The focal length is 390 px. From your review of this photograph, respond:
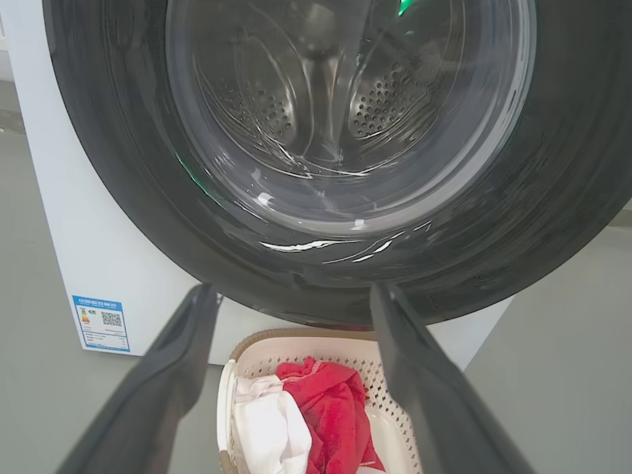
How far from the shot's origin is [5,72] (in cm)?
100.3

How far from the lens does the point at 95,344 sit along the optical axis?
22.37 inches

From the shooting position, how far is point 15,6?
1.032 feet

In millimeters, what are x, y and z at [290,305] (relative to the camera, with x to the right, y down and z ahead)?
(-29, 77, 437)

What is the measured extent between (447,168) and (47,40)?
382 mm

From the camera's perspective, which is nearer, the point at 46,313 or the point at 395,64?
the point at 395,64

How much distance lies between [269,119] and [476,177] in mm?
220

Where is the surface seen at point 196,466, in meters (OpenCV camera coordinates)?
(-0.151, 0.291, 0.487)

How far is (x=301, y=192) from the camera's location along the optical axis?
17.26 inches

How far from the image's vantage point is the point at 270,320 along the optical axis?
531 mm

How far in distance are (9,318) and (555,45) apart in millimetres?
797

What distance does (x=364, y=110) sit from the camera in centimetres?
41.1

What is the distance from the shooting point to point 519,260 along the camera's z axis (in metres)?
0.369

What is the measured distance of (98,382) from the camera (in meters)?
0.551

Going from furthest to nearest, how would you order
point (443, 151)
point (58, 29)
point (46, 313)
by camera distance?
point (46, 313) > point (443, 151) > point (58, 29)

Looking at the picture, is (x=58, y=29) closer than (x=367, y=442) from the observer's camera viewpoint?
Yes

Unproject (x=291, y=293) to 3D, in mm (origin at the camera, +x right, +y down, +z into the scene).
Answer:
(-28, 64, 436)

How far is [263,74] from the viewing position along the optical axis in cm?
39.6

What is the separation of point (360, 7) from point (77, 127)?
11.11 inches

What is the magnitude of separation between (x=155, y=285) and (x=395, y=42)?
399 millimetres

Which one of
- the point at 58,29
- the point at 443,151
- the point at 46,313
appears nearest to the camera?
the point at 58,29

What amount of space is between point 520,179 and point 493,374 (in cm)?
47.6

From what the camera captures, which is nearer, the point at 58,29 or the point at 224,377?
the point at 58,29
